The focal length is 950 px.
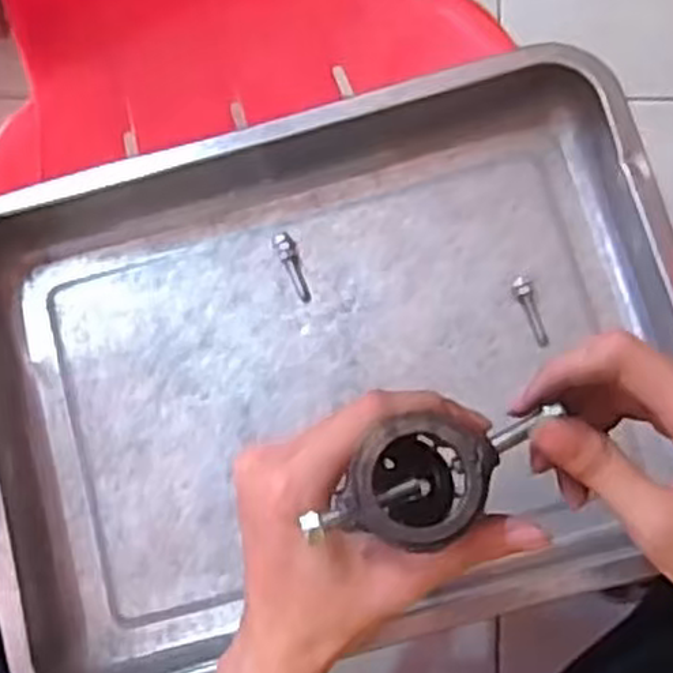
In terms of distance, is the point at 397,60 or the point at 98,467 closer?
the point at 98,467

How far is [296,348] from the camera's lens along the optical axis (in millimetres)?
551

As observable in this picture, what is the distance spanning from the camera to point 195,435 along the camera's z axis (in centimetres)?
54.4

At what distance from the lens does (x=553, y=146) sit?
564 millimetres

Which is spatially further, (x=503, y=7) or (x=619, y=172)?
(x=503, y=7)

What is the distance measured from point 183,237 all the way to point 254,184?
54 mm

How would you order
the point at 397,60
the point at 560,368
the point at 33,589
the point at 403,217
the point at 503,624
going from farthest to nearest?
the point at 503,624 > the point at 397,60 > the point at 403,217 > the point at 33,589 > the point at 560,368

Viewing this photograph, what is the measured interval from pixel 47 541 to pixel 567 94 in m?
0.383

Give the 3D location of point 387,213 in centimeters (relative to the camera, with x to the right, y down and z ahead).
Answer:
(3.0, -7.3, 56.3)

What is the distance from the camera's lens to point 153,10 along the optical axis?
0.595 metres

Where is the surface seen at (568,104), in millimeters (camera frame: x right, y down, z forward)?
(132, -132, 543)

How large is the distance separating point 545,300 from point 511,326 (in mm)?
25

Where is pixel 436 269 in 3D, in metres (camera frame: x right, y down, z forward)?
(0.059, -0.039, 0.555)

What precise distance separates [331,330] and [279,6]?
215mm

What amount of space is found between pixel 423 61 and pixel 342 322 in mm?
188

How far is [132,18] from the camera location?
59.4 cm

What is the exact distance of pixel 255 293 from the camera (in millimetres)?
561

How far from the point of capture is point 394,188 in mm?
568

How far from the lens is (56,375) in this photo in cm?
55.7

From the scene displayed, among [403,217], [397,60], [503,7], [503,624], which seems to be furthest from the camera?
[503,7]

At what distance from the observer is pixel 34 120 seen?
23.71 inches

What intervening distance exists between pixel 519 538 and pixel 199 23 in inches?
15.95

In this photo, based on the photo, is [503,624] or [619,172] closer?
[619,172]
